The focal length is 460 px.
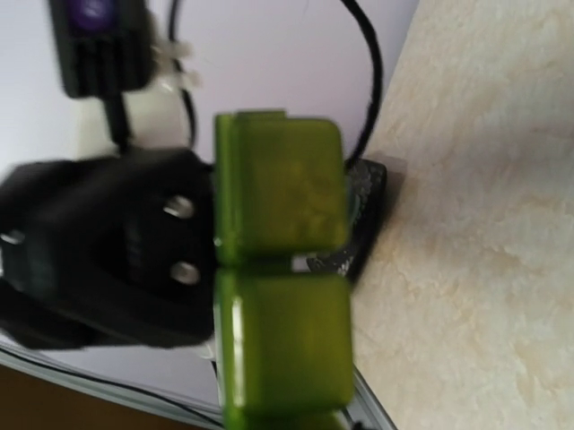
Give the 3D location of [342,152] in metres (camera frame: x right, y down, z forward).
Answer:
(0.011, -0.012, 0.084)

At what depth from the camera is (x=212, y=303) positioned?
14.8 centimetres

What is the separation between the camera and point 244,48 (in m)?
0.75

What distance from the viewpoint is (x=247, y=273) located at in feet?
0.26

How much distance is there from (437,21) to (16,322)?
0.69 metres

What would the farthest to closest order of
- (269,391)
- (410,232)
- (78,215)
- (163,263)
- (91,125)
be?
(410,232), (91,125), (163,263), (78,215), (269,391)

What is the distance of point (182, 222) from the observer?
0.471 ft

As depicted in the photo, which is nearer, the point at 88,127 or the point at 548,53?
the point at 88,127

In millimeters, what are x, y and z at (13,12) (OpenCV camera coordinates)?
(-457, -344, 673)

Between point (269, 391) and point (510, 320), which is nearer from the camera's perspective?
point (269, 391)

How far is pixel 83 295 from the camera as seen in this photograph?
9.1cm

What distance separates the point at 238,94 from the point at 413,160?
33.8 cm

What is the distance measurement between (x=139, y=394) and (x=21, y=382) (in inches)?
9.64

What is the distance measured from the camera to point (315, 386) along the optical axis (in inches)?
2.91

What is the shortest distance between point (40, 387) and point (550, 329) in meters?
0.86

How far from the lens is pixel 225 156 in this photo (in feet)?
0.26

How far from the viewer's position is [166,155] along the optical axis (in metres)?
0.14

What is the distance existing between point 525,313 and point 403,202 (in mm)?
271

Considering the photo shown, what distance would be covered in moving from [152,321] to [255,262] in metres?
0.05

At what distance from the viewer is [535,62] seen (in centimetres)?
37.9

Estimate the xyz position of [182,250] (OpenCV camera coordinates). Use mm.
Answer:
(-32, 11, 144)

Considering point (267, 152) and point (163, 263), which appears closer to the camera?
point (267, 152)

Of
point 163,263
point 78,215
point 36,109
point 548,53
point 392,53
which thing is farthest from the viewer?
point 392,53
